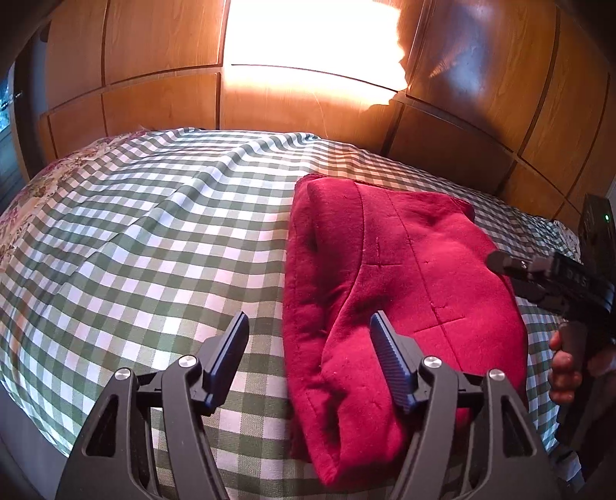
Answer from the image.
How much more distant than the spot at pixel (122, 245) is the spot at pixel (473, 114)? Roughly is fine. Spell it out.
twenty centimetres
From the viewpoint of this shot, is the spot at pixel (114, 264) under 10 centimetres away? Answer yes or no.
no
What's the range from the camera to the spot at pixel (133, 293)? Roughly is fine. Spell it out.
sixteen centimetres
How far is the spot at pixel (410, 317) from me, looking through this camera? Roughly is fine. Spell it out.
fourteen centimetres
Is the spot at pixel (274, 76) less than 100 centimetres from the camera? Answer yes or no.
yes
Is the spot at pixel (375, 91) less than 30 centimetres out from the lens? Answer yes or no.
no
